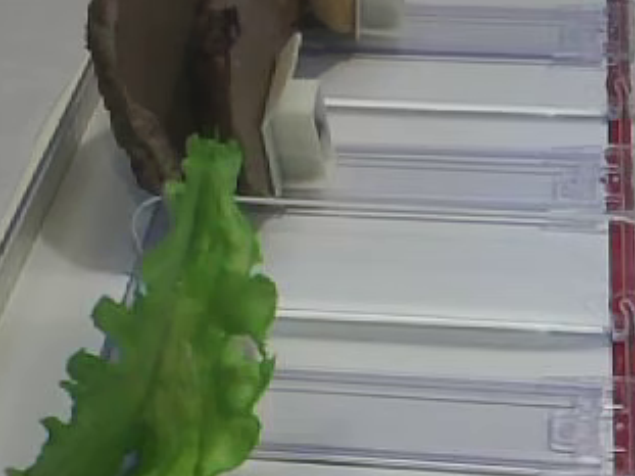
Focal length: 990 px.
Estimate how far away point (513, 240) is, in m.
0.365
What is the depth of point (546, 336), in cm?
33.8
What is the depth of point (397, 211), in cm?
37.6
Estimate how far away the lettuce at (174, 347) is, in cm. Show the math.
Real size: about 4.7 cm
Edge pixels: (97, 306), (263, 394)
Size in pixels = sqrt((263 - 97)^2 + (394 - 306)^2) = 188 px
Distance from the camera = focal length * real size / size in pixels = 990 * 4.7 / 188 = 24.8 cm
